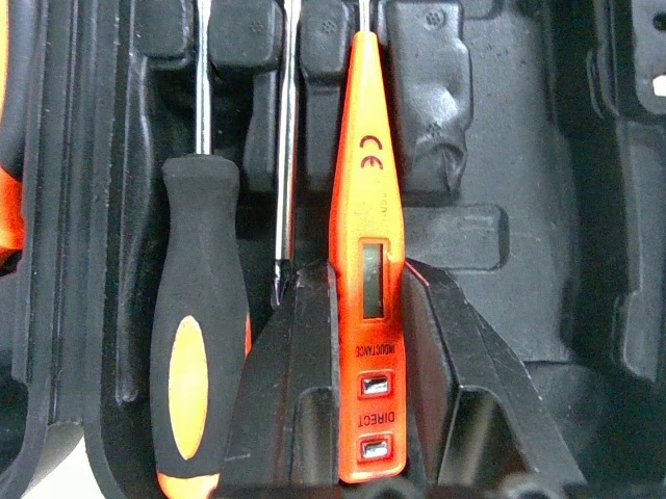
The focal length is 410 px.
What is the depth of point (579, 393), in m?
0.11
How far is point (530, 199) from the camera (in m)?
0.12
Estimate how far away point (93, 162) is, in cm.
9.6
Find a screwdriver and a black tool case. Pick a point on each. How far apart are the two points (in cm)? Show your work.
Screwdriver: at (366, 228), depth ≈ 9.2 cm
Black tool case: at (535, 191), depth ≈ 11.6 cm
Difference in the image plane ≈ 5.1 cm
Depth difference = 11.6 − 9.2 = 2.4 cm
Total distance = √(difference in the image plane² + depth difference²) = √(5.1² + 2.4²) = 5.6 cm
